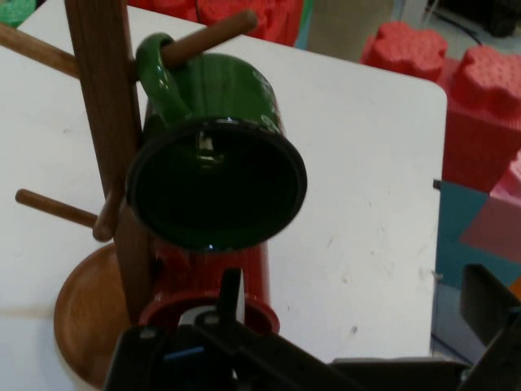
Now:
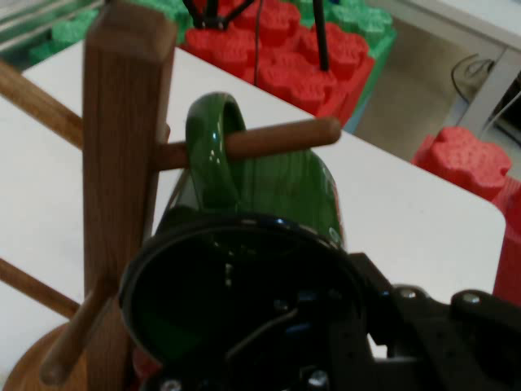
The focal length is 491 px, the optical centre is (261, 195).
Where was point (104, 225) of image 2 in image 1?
[108, 133]
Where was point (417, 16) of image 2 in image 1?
out of view
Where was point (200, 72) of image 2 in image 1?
[145, 21]
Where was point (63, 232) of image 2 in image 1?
[62, 188]
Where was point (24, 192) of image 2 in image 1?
[17, 162]
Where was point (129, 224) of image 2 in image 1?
[125, 128]
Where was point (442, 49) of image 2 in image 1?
out of view
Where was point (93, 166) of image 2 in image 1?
[90, 87]
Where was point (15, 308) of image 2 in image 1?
[42, 256]
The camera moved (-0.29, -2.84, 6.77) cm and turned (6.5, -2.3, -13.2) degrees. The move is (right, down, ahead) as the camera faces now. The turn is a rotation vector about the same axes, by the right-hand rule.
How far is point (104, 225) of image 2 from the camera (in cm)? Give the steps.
Match in image 1: (108, 133)
Lens distortion: small
Without the rotation = (108, 133) rotated by (-6.5, 2.3, 13.2) degrees = (142, 159)
Disparity in y = 159 - 225 = -66 px
Pixels from centre = 159 - 195 = -36 px
Depth = (focal length · move down - pixels from centre · move ahead) / disparity = (491 · (-2.84) - (-36) · 6.77) / (-66) = (-1394.44 - (-243.72)) / (-66) = -1150.72 / (-66) = 17.4 cm
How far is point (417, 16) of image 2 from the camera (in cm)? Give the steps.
Match in image 1: out of view, so can't triangulate
Depth ≈ 104.5 cm
